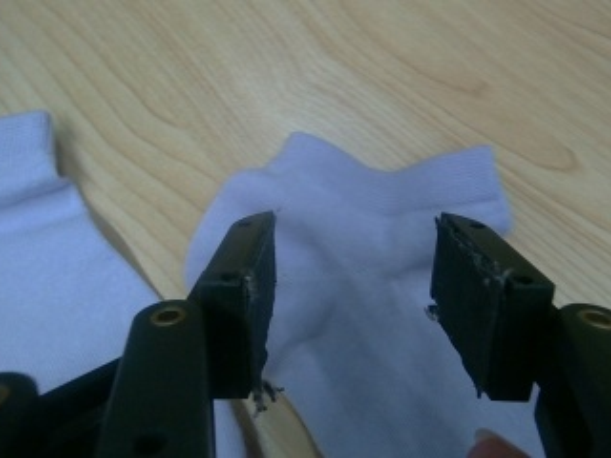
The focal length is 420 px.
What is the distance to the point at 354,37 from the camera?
0.163 m

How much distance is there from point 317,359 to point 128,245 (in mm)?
70

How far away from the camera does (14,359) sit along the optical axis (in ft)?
0.393

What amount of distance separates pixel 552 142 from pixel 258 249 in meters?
0.122

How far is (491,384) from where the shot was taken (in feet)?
0.239

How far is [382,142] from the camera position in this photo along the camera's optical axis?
14.7cm

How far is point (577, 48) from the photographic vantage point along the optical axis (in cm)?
16.0

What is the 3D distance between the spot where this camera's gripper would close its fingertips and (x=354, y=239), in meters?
0.021

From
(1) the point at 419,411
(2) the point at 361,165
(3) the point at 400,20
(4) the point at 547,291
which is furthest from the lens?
(3) the point at 400,20

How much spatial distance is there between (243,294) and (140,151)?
9.7 cm

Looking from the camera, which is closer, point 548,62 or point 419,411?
point 419,411

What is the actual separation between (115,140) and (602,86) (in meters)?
0.182

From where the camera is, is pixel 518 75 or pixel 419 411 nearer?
pixel 419 411

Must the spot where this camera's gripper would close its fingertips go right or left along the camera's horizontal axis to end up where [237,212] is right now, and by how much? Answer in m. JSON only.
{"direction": "left", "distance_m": 0.032}

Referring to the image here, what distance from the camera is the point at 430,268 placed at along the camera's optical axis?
4.59 inches

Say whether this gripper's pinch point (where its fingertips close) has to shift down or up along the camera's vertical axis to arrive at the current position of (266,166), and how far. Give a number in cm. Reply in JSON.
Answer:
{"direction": "up", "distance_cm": 2.8}

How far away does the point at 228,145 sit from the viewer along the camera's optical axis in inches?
5.78

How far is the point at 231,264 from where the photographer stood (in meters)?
0.078

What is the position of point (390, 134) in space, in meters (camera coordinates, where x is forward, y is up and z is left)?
(0.148, 0.034, -0.030)

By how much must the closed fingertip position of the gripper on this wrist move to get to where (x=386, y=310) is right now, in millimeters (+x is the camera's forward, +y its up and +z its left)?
(15, -19, -14)

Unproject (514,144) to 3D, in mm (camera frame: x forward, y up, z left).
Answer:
(147, 30, -75)

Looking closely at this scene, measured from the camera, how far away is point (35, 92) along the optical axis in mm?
155

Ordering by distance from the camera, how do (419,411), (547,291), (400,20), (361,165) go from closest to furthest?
1. (547,291)
2. (419,411)
3. (361,165)
4. (400,20)

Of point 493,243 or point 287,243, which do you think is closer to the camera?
point 493,243

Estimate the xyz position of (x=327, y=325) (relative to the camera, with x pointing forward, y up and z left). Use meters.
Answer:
(0.125, -0.029, -0.007)

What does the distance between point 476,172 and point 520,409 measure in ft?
0.216

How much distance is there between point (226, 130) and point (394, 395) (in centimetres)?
10.4
